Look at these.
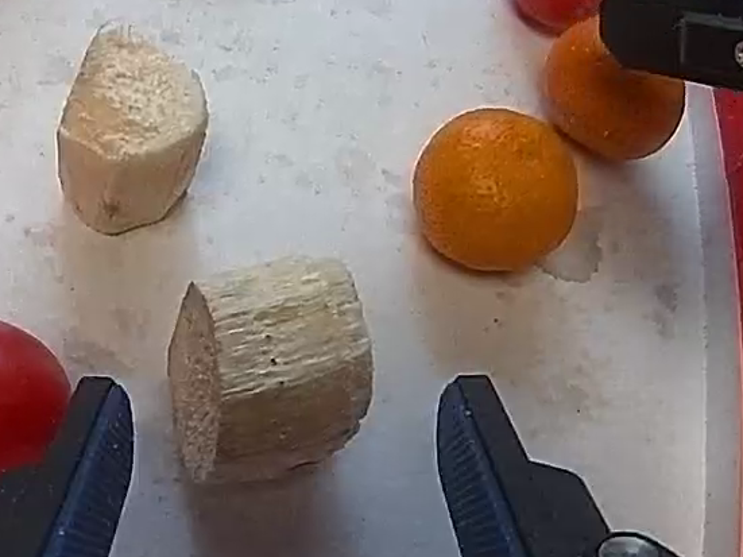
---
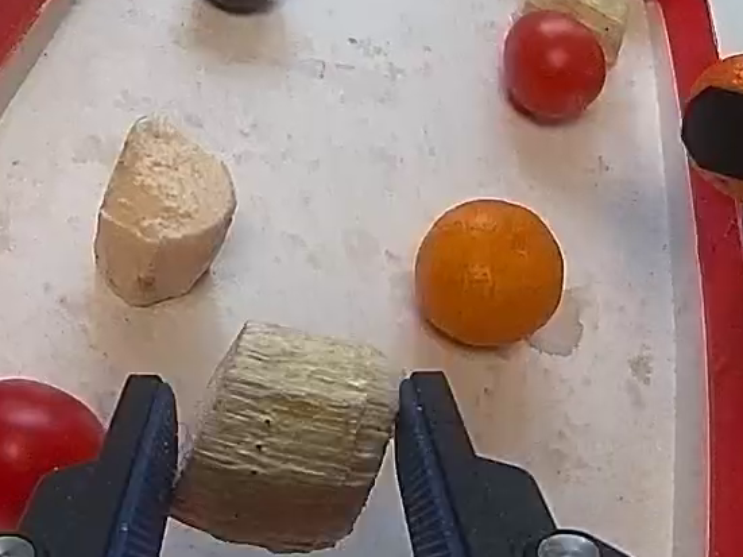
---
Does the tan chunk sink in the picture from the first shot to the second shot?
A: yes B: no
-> A
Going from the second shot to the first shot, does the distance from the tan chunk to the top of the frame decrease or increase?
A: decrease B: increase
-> A
